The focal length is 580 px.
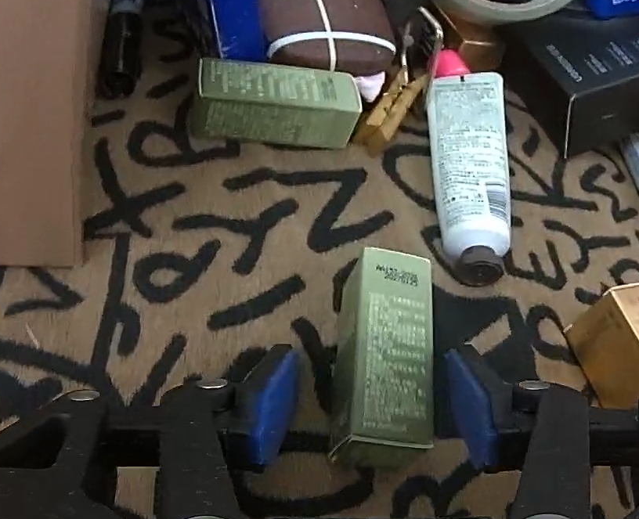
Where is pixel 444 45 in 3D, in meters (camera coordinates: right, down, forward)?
(0.064, -0.112, 0.287)

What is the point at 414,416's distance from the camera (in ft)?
0.450

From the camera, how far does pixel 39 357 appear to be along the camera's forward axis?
0.479 feet

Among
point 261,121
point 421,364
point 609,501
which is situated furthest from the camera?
point 261,121

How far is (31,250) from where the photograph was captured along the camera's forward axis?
0.154 m

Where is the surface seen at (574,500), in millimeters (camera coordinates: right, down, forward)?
(31, 31, 64)

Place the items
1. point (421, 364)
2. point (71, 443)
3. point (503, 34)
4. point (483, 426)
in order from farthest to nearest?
point (503, 34), point (421, 364), point (483, 426), point (71, 443)

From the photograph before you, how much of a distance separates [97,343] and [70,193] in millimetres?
42

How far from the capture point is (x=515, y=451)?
96mm

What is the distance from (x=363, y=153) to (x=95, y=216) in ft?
0.355

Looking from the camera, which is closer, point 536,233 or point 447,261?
point 447,261

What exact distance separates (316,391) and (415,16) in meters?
0.179

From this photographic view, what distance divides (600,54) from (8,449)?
0.919 ft

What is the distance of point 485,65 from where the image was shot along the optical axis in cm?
29.1

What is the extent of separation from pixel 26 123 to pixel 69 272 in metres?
0.059

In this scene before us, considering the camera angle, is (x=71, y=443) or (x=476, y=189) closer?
(x=71, y=443)

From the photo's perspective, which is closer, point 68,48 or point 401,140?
point 68,48

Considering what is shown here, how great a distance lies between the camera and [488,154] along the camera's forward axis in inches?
8.82

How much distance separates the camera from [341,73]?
0.728 feet

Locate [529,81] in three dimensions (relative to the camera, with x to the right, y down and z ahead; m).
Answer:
(0.107, -0.091, 0.276)

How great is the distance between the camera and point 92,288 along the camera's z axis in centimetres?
16.3

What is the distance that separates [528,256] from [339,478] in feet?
0.407

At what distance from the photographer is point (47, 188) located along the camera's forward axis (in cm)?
13.6
